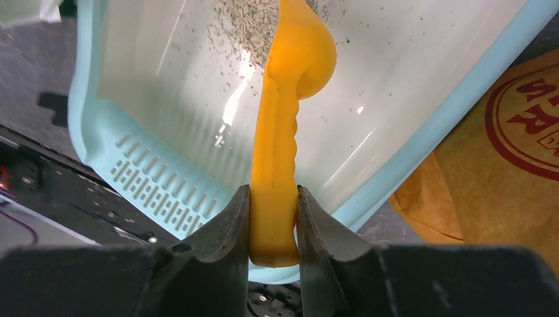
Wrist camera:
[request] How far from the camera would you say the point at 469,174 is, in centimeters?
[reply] 20.6 cm
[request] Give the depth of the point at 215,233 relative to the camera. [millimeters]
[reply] 87 mm
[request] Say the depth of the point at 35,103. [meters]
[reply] 0.439 m
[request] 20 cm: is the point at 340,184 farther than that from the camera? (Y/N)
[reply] Y
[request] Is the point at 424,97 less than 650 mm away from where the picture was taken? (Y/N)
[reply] Y
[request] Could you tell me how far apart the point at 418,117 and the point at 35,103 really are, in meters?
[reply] 0.551 m
